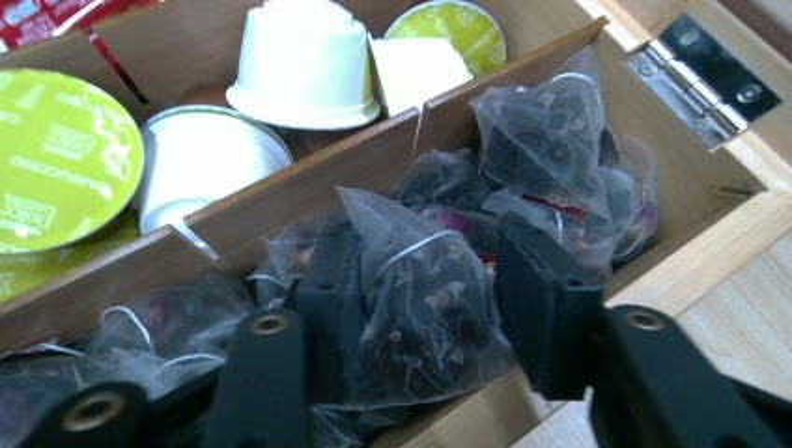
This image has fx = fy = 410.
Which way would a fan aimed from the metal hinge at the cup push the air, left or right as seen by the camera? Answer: left
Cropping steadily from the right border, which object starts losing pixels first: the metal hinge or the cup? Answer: the metal hinge
